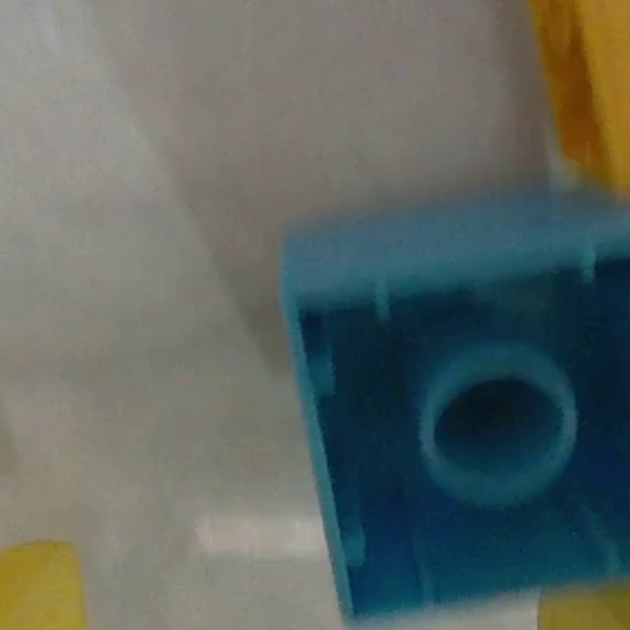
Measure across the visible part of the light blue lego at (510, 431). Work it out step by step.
Actual size ~ 3.5 cm
Opposite edges: (473, 201), (535, 587)
Size in pixels = sqrt((535 - 473)**2 + (587 - 201)**2) = 391 px
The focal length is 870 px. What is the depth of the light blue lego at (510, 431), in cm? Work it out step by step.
Depth = focal length * actual size / size in pixels = 870 * 3.5 / 391 = 7.8 cm
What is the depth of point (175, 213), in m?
0.088
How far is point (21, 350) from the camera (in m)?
0.092
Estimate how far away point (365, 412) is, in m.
0.085
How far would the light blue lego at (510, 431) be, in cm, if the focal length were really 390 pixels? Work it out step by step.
Depth = focal length * actual size / size in pixels = 390 * 3.5 / 391 = 3.5 cm
